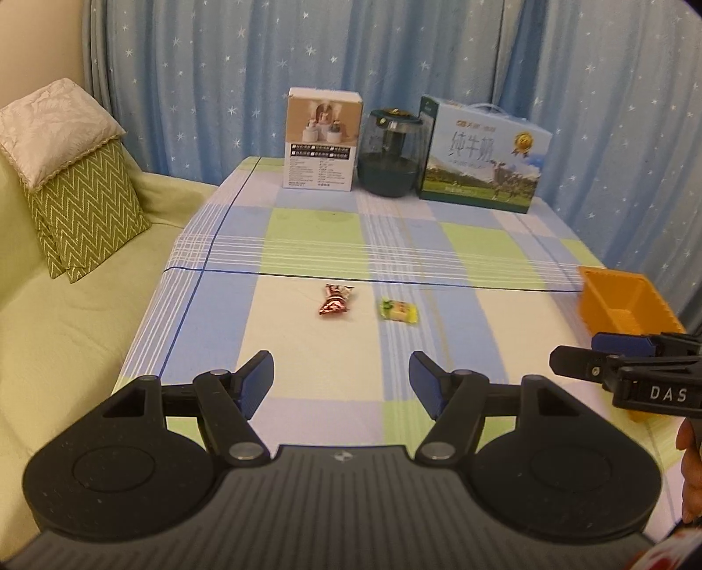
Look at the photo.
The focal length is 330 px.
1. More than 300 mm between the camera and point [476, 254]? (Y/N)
Y
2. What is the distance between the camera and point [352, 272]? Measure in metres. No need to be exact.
0.44
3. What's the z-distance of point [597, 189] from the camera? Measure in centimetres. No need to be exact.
74
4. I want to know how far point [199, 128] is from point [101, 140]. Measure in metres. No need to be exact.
0.37
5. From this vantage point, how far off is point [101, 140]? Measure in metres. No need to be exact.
0.80
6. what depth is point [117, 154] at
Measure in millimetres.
894
